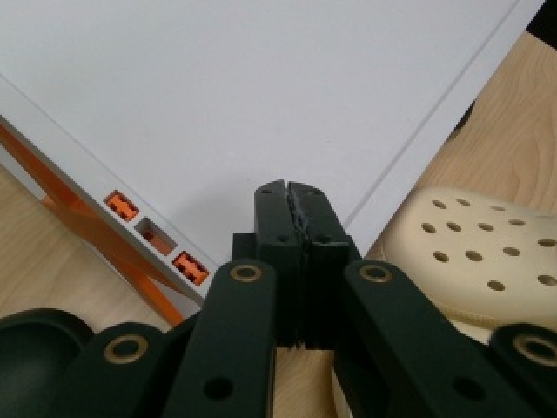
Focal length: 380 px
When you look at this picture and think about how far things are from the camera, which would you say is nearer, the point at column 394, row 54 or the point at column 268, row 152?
The point at column 268, row 152
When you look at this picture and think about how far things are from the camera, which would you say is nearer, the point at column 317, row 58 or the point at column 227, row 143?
The point at column 227, row 143
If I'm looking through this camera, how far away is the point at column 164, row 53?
~13.1 cm
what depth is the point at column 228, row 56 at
~13.7 cm
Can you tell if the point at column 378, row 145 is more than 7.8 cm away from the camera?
Yes
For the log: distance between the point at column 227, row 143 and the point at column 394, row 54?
~8.2 cm
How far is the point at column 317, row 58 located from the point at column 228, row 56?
~3.4 cm
